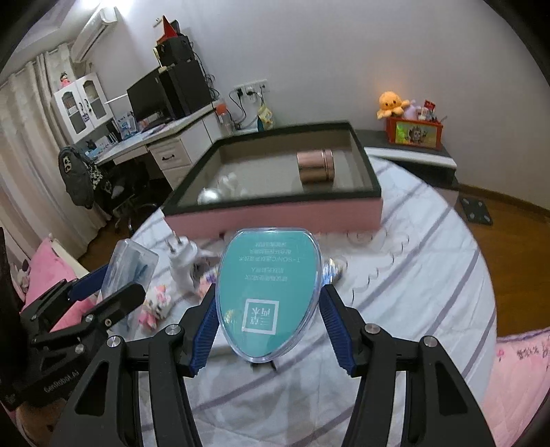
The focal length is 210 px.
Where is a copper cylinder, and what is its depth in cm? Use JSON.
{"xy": [316, 167], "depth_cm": 28.2}
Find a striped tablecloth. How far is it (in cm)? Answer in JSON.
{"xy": [413, 285], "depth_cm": 16.8}
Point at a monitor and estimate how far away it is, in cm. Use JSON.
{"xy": [151, 96], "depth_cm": 118.0}
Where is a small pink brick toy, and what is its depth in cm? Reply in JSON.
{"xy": [155, 303], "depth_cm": 21.7}
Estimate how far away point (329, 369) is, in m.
0.14
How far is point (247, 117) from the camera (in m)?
1.32
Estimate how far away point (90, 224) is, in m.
1.78
